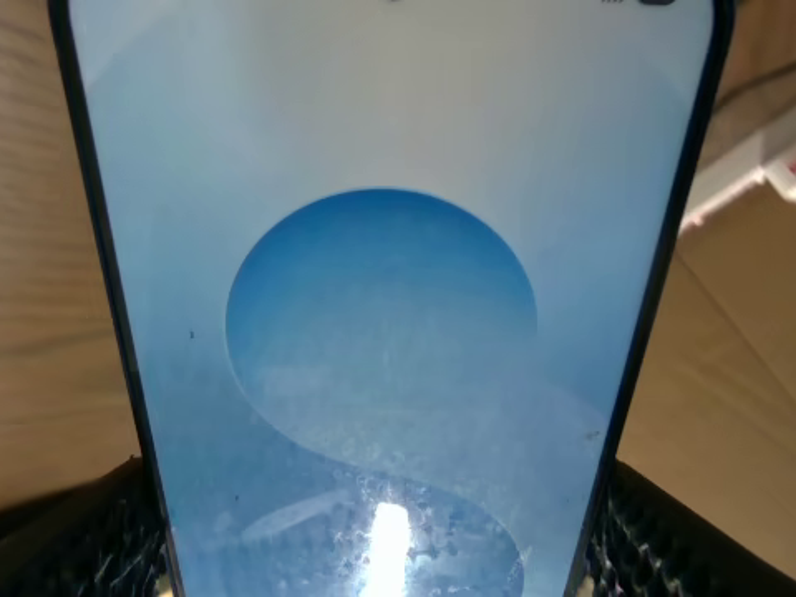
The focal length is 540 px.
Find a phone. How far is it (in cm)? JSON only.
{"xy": [387, 171], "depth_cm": 6.7}
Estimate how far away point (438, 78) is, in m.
0.063
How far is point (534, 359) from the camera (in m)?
0.079
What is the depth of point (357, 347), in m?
0.077
